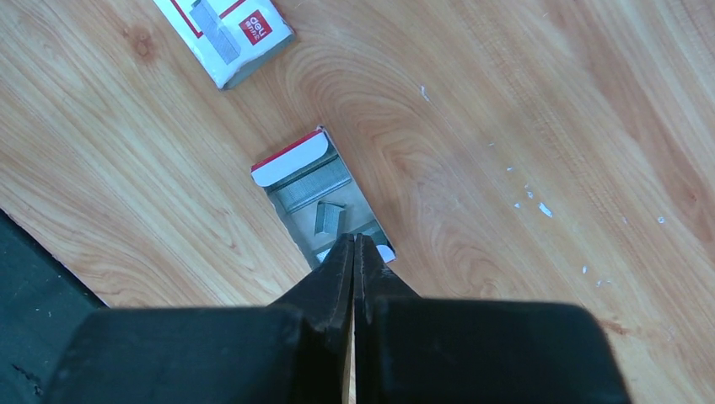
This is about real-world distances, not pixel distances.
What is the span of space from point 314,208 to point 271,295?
5.5cm

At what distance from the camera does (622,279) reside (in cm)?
17.7

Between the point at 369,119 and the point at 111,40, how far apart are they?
12.0 centimetres

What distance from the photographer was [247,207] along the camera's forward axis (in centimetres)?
17.6

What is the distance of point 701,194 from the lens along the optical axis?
0.537ft

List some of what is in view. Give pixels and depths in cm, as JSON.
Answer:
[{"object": "short loose strip", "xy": [329, 217], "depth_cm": 17.0}, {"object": "open red-and-white box tray", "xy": [290, 156], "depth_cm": 15.7}]

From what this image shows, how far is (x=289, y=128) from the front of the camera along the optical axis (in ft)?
0.542

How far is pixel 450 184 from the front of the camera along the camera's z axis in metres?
0.169

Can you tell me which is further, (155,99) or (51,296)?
(51,296)

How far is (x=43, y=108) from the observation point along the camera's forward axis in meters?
0.168

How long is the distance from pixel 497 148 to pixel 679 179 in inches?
3.32

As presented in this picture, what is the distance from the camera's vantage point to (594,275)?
17.7cm

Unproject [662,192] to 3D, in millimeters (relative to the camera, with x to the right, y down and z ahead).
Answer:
(142, -4, 165)

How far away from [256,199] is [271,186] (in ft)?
0.047

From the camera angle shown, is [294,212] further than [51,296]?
No

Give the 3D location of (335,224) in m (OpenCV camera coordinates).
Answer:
(-0.009, 0.011, 0.171)

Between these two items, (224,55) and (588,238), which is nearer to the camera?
(224,55)

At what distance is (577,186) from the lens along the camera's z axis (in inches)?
6.53
